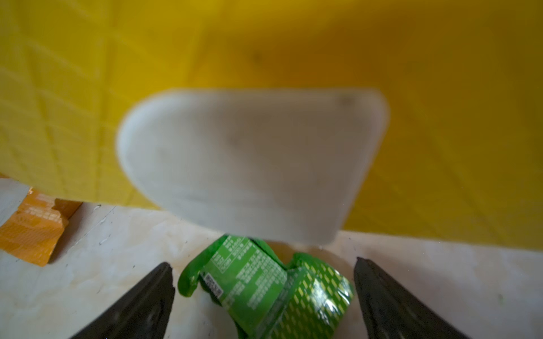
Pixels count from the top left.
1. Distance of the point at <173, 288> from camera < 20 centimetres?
Yes
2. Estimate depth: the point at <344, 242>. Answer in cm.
That's 12.8 centimetres.
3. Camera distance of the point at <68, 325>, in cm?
Depth: 11.5 centimetres.
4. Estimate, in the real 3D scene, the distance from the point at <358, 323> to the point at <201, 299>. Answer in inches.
Roughly 3.6 inches in a straight line.
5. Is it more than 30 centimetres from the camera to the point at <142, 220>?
No
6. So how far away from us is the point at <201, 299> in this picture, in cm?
I'd say 11.7 centimetres.
